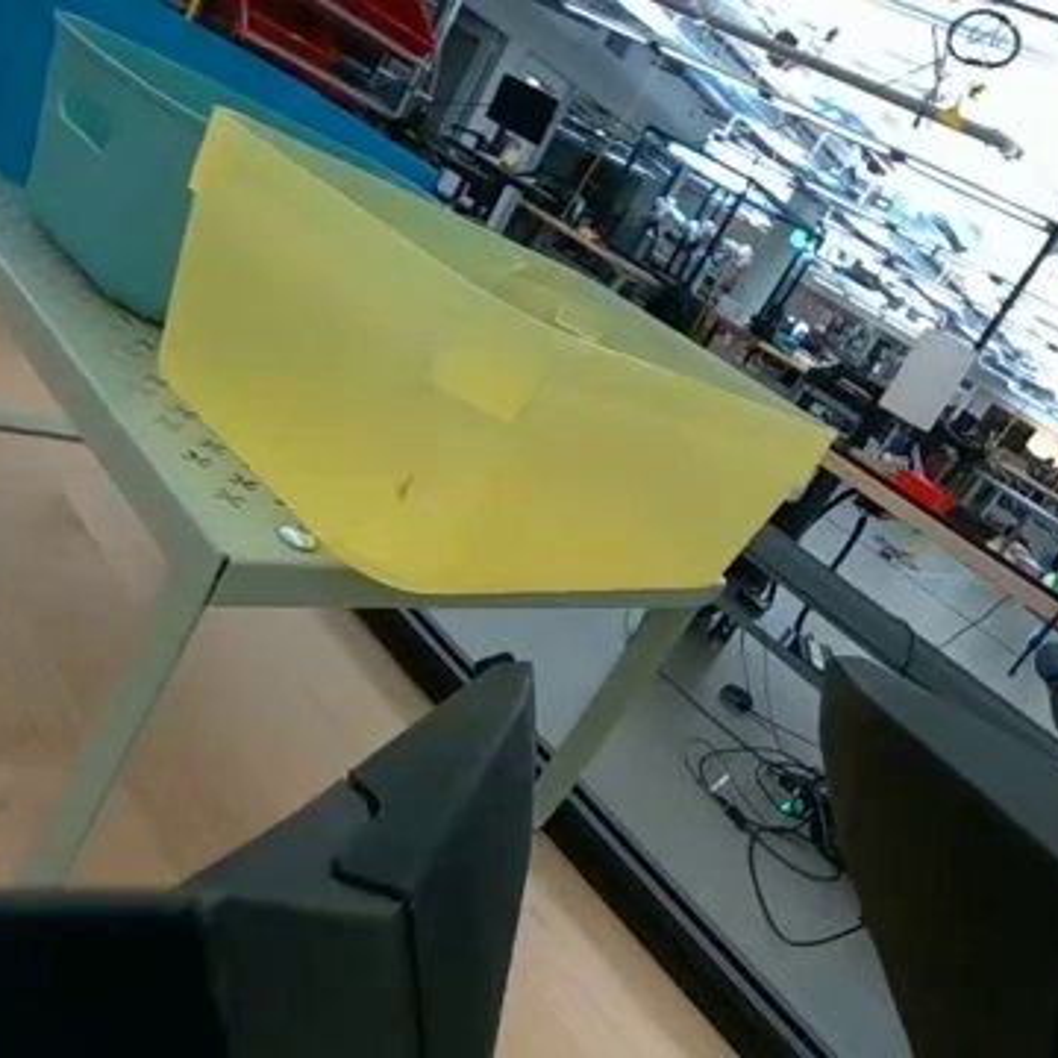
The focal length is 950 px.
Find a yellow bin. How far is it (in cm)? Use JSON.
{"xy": [504, 439], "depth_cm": 19.1}
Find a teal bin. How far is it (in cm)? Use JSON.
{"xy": [130, 104], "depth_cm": 25.2}
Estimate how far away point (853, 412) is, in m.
3.002
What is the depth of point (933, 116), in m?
3.665
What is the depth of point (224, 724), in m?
0.353
